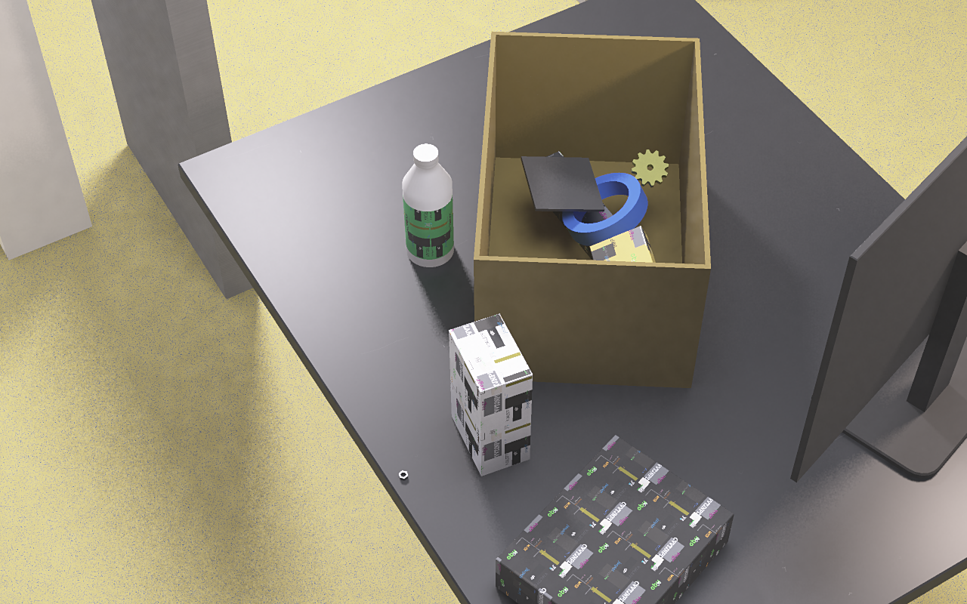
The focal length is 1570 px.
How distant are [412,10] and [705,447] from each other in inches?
82.35

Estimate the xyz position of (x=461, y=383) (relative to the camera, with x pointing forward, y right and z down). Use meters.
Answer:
(1.758, -0.025, 0.091)

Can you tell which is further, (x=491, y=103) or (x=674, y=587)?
(x=491, y=103)

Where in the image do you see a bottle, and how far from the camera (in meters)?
(428, 209), 1.928 meters

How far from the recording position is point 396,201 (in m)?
2.08

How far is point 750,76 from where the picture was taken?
88.12 inches

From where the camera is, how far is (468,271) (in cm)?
200.8

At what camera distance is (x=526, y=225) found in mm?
2054

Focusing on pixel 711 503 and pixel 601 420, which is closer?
pixel 711 503

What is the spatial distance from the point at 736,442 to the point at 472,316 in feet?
1.19

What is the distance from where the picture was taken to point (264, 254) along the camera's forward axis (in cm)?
202.7

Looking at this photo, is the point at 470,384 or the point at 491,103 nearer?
the point at 470,384

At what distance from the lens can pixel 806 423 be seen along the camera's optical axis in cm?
157.0

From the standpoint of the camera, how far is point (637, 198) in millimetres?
1937

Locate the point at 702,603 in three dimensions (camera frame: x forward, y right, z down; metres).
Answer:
(1.704, 0.237, 0.327)

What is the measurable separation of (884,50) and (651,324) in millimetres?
2030

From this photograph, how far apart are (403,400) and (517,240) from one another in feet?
0.95

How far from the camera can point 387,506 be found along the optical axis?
9.264ft
